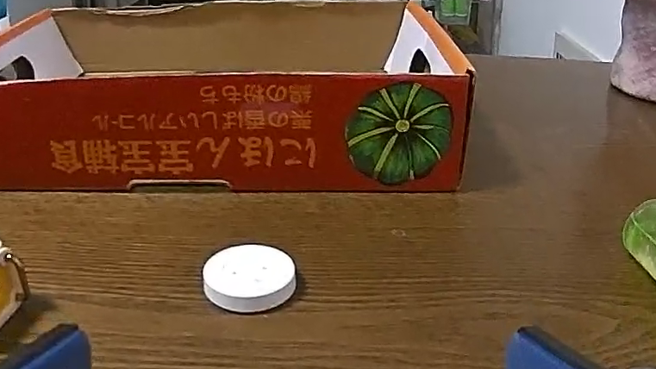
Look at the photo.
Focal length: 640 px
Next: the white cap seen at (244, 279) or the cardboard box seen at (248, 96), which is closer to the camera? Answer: The white cap
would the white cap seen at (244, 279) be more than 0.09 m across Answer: No
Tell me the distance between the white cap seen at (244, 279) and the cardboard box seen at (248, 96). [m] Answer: About 0.107 m
